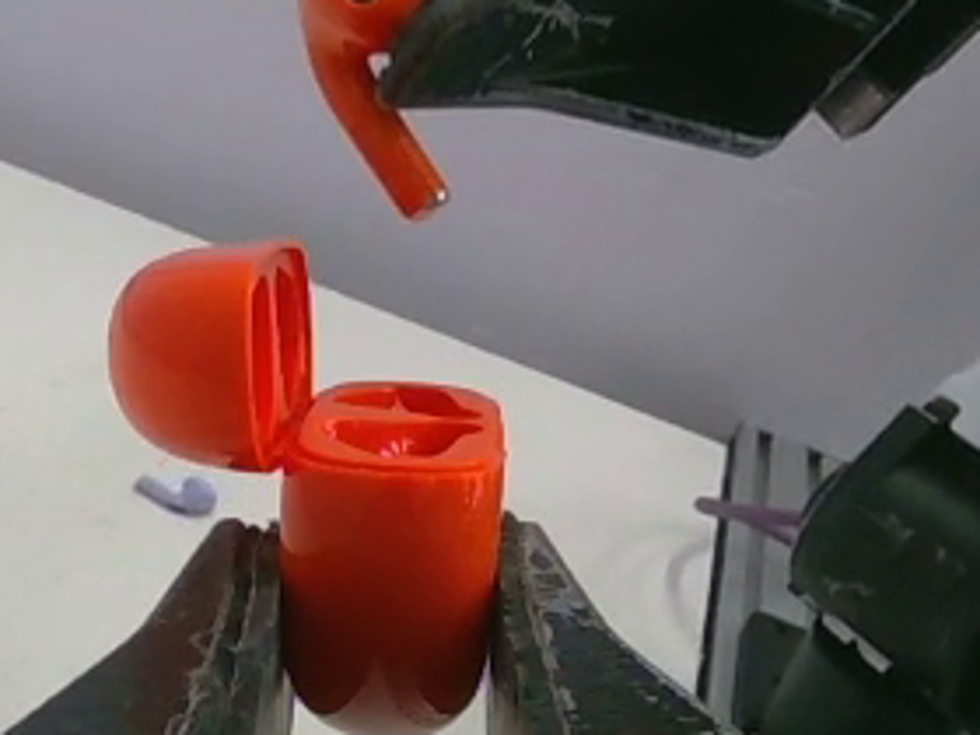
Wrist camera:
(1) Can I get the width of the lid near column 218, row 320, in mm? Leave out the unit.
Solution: 20
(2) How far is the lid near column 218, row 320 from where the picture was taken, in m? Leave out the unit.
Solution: 0.121
